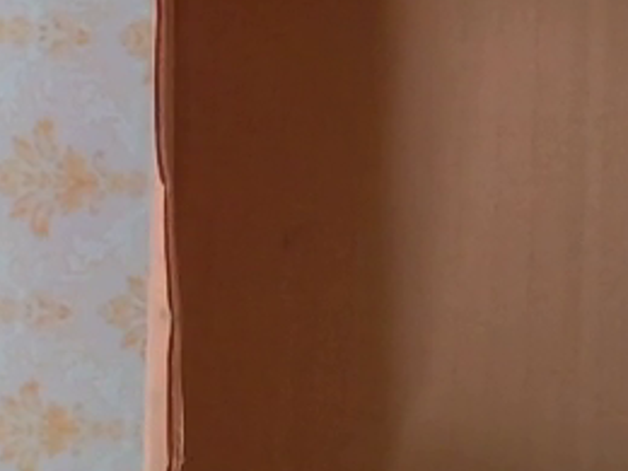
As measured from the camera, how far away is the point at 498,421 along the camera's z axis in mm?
122

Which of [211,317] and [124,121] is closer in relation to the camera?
[211,317]

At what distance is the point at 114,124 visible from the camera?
454mm

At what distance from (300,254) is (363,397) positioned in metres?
0.019

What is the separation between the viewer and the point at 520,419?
0.122 metres

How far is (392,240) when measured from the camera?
11.9 centimetres

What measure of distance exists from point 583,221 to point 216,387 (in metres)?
0.049

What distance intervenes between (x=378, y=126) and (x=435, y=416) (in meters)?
0.036

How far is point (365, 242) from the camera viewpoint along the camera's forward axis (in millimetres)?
118

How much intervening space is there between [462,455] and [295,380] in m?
0.022

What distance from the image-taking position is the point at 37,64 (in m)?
0.433

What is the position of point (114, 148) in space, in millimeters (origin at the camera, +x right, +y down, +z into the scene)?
(-98, -43, 459)

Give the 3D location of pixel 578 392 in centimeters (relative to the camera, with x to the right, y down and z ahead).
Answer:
(3.2, 1.9, 12.3)

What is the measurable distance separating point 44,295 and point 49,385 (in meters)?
0.053

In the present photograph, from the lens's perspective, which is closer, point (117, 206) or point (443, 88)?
point (443, 88)

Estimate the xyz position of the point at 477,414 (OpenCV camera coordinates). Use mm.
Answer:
(19, 22, 121)

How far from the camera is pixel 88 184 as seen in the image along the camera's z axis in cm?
46.2

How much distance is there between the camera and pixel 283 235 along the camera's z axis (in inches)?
4.58

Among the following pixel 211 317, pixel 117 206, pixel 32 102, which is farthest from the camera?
pixel 117 206

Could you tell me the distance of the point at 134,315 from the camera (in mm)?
495

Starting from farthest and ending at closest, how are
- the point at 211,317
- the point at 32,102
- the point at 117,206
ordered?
the point at 117,206
the point at 32,102
the point at 211,317

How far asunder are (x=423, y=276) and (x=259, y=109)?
1.12 inches

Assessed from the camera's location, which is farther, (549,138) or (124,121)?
(124,121)
